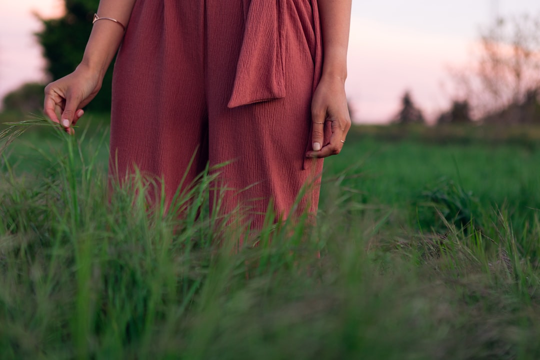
Q: How far does the bracelet located at (108, 18) lie from the point of view of this shot? Say it as you would aloud.
A: Four feet.
